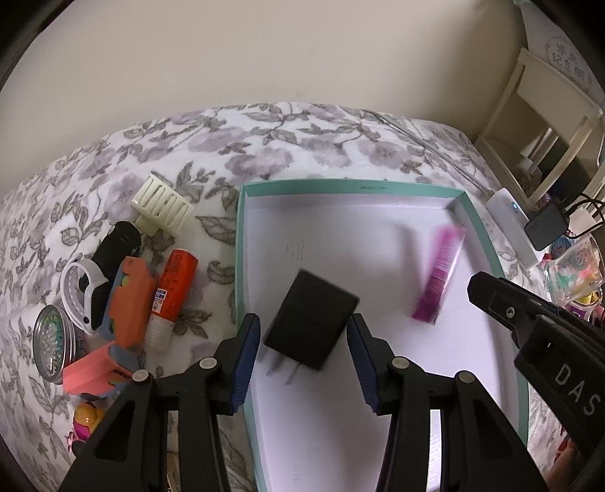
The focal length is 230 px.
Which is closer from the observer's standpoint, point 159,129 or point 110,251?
point 110,251

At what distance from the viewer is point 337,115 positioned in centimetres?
29.4

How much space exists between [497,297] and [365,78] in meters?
0.377

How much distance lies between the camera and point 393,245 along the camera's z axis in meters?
0.193

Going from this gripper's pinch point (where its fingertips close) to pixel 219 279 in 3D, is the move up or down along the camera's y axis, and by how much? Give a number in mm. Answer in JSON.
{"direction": "up", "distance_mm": 20}

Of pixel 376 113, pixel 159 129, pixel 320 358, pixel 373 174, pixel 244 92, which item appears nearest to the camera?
pixel 320 358

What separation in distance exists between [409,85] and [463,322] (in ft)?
1.279

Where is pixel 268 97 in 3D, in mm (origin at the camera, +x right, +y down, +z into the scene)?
(-53, -260, 303)

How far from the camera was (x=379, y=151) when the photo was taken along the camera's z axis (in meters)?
0.258

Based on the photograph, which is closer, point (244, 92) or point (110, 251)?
point (110, 251)

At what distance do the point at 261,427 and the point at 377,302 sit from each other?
123 millimetres

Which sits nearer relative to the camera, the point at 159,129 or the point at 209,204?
the point at 209,204

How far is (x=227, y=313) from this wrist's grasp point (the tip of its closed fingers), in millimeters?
60

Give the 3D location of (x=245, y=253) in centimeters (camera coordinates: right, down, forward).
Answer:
(-4.1, -0.5, 16.9)

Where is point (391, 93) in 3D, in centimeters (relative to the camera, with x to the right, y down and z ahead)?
(15.9, -29.3, 30.9)

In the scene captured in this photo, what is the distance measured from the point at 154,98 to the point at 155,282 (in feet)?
1.076

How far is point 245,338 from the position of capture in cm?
9.5

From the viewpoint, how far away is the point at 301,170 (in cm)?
22.8

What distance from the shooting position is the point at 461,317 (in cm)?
16.6

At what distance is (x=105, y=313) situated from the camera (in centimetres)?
12.7

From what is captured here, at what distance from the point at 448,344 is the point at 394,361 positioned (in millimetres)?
122

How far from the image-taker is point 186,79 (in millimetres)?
247

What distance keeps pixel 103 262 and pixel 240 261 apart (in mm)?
121

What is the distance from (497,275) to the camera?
0.166 metres

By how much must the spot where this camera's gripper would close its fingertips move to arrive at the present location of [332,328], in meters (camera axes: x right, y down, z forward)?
(0.017, 0.001, -0.011)

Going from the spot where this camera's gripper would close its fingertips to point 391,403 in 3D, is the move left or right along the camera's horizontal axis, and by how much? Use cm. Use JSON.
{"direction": "right", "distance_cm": 2.9}

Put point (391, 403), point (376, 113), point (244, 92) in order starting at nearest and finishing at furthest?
point (391, 403)
point (244, 92)
point (376, 113)
